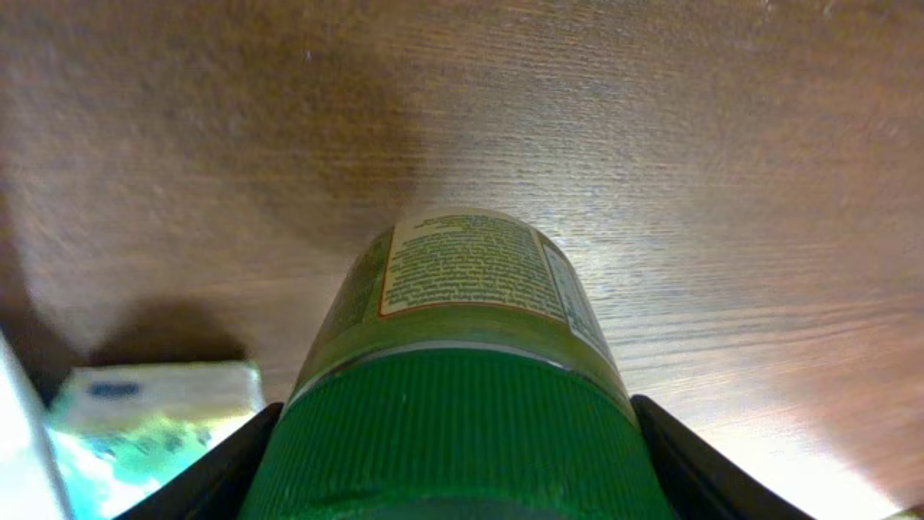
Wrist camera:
the green-lidded jar distance from fingertips = 4.2cm.
